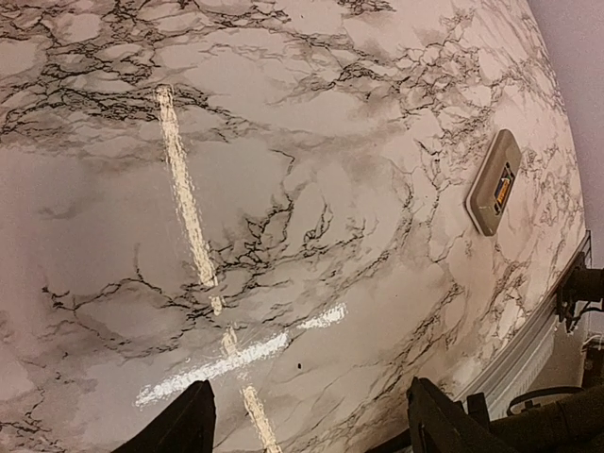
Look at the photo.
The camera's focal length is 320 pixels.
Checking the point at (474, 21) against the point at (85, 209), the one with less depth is the point at (85, 209).
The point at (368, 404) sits 22 centimetres from the camera.
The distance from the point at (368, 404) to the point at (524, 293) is 27 centimetres.
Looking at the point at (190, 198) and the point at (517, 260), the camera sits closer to the point at (190, 198).
